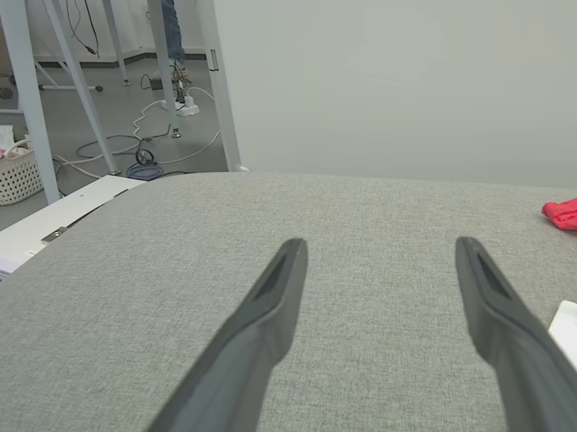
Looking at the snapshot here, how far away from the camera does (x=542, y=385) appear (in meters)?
0.06

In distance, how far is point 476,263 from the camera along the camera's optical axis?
87 mm

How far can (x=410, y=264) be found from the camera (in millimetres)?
285

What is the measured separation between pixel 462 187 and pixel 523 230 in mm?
106

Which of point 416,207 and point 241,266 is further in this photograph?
point 416,207

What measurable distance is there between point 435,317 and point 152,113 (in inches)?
80.42

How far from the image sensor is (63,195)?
129.7 centimetres

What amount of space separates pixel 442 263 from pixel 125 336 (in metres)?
0.23

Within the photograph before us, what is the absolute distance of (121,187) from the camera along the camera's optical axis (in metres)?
0.92

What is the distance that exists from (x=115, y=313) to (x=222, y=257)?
84 mm

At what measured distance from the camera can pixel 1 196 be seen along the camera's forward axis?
1244 millimetres

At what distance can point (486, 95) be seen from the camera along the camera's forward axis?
566mm

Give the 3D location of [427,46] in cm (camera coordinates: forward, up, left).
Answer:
(55.6, 26.6, -21.5)

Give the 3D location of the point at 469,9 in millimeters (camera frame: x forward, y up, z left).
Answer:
(512, 308, -264)

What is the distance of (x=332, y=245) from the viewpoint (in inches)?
12.55

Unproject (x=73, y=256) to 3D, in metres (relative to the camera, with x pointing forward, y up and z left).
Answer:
(0.371, -0.036, 0.189)

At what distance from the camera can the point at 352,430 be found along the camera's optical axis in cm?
18.8

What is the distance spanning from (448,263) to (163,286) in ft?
0.73

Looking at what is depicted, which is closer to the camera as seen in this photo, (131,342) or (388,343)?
(388,343)

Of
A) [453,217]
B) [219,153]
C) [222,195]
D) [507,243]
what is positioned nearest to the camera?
[507,243]

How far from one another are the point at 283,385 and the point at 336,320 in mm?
54

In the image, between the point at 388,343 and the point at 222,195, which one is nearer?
the point at 388,343

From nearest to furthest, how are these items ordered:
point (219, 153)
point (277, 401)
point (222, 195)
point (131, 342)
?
point (277, 401), point (131, 342), point (222, 195), point (219, 153)
